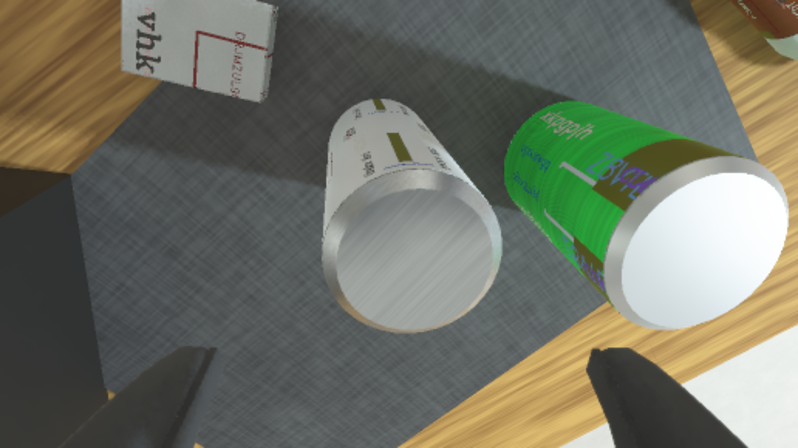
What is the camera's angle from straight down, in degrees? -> 23 deg
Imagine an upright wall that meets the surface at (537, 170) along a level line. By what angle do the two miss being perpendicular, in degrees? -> 90 deg
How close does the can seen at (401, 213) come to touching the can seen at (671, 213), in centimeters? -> 4.1 cm
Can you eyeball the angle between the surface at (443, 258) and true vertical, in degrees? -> 90 deg
